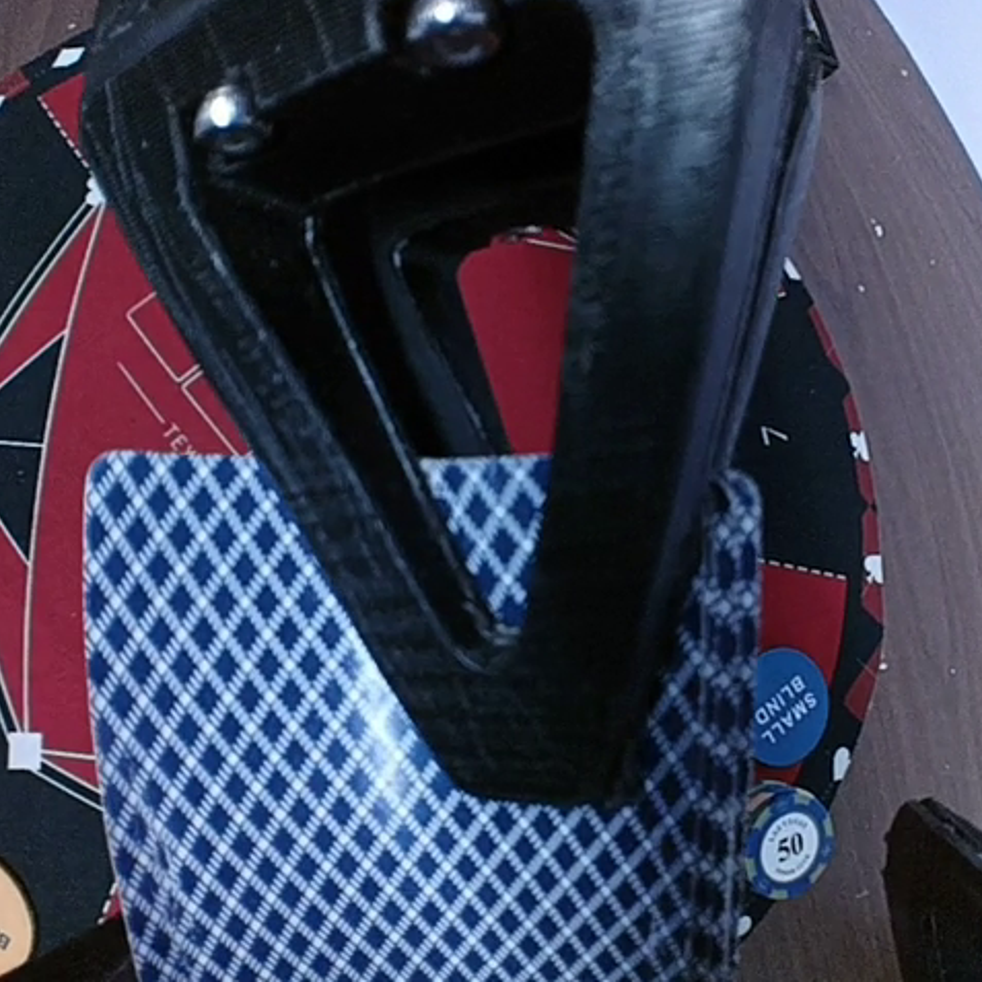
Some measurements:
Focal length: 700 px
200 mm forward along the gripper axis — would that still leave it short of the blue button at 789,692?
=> no
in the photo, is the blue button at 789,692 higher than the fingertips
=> Yes.
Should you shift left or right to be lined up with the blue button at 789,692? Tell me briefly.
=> Right, judging by the image.
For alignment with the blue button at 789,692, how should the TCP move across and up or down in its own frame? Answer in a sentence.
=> It's 81 mm right and 97 mm down in the gripper's frame.
